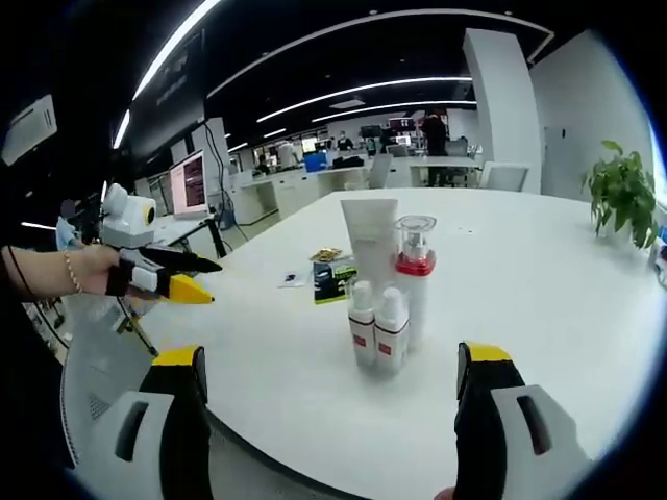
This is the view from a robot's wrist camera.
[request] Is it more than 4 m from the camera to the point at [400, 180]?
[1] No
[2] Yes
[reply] 1
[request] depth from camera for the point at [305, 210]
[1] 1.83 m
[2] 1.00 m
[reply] 2
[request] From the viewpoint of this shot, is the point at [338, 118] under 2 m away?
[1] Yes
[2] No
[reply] 2
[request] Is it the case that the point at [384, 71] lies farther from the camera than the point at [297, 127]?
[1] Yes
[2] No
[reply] 2
